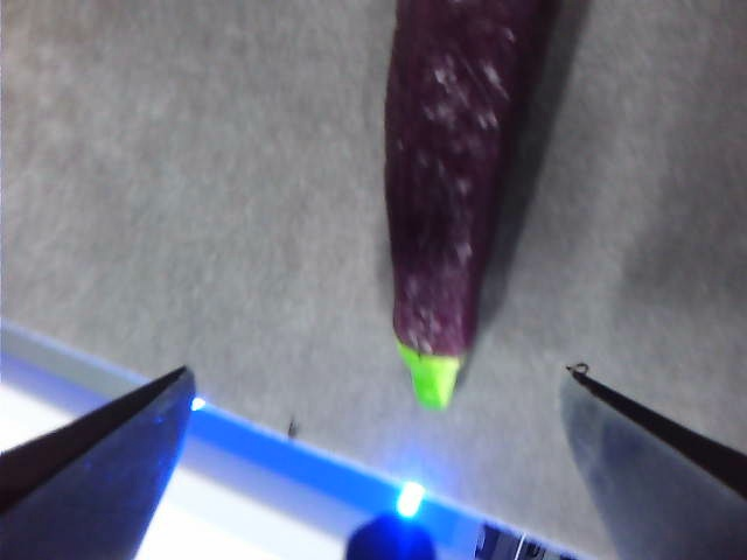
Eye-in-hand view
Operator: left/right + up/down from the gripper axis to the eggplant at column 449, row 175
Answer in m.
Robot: right by 0.019 / up by 0.046
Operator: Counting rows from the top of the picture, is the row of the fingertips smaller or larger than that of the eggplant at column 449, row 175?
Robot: larger
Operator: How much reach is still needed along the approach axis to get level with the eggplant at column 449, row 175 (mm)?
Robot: 30
